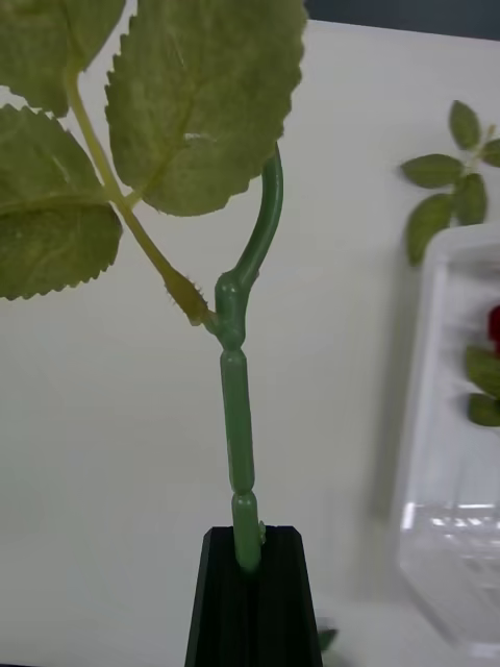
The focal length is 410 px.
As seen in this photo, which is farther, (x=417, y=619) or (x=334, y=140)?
(x=417, y=619)

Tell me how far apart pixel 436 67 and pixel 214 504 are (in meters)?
0.501

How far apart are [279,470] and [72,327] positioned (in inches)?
10.56

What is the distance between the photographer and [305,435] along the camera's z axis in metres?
0.443

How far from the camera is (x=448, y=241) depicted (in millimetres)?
382

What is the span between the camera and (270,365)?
0.431 m

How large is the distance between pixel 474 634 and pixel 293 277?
0.363m

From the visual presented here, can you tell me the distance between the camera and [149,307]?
1.379 feet

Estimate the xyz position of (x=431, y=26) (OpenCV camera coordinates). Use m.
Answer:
(0.181, -0.298, 0.392)

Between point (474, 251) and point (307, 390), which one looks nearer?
point (474, 251)

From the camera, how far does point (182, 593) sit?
1.544ft

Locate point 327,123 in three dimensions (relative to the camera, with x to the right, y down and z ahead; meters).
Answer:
(0.081, -0.206, 0.396)

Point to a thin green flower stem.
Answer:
(236, 418)

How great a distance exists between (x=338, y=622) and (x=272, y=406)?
279 millimetres

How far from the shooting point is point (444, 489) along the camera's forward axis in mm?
449

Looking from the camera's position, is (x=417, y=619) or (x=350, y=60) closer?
(x=350, y=60)

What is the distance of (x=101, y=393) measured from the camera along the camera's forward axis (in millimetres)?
433

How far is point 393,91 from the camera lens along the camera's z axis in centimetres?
39.2
